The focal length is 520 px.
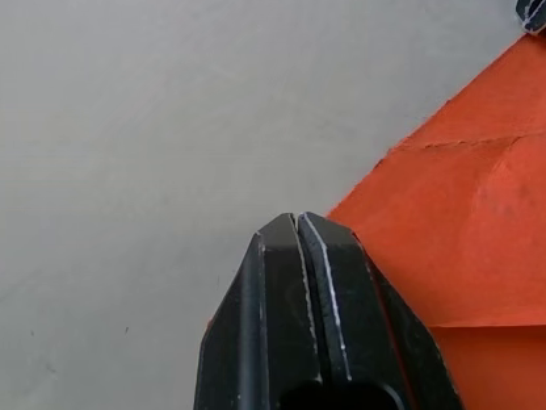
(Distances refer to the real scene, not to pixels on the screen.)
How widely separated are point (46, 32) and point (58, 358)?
0.096m

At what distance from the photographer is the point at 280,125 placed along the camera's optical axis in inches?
4.67

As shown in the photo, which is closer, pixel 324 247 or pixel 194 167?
pixel 324 247

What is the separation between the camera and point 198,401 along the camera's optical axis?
2.39 inches

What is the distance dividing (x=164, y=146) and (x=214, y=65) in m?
0.026

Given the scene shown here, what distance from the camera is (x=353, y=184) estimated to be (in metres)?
0.108

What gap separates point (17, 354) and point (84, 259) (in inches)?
0.90

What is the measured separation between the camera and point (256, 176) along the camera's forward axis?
0.372 ft

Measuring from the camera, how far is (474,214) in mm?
96

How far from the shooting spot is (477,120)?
0.357 feet

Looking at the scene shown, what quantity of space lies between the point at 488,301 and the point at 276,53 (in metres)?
0.076

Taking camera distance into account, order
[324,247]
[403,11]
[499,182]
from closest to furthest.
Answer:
[324,247]
[499,182]
[403,11]

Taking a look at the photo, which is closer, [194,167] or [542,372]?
[542,372]

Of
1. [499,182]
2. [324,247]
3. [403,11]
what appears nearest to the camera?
[324,247]

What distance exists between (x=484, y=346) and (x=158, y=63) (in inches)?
3.96

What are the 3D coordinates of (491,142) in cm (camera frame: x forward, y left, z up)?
(10.5, -4.4, 1.3)

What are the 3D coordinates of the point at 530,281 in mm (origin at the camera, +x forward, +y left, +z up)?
(88, -44, -13)

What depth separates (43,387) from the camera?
0.099 m

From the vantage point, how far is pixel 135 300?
104 millimetres

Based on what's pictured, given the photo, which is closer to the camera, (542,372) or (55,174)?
(542,372)

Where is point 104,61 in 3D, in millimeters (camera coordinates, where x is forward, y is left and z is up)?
(138, 46, 39)

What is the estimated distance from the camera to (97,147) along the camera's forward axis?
0.124 meters

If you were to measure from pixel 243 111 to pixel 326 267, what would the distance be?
60 mm
